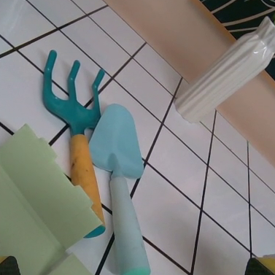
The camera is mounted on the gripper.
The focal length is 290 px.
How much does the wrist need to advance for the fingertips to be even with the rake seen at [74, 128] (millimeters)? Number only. 218
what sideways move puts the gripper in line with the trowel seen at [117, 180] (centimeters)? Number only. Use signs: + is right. -1.4
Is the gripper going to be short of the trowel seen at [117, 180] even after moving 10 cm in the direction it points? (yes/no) yes
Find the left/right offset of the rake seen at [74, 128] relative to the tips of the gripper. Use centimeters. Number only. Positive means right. -6.0
